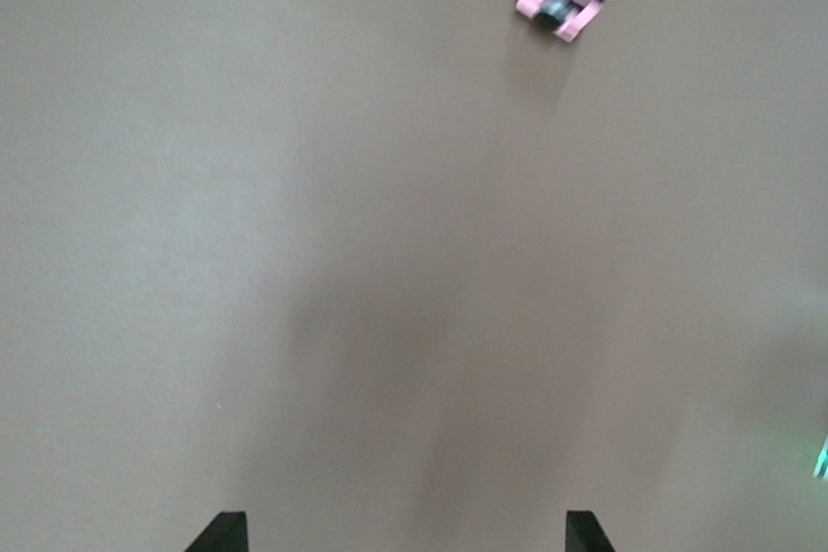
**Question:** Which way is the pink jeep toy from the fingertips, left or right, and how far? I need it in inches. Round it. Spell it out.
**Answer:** Right: four inches.

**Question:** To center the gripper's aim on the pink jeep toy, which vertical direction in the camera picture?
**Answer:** Up.

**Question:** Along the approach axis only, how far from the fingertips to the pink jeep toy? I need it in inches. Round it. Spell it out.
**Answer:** Nine inches.

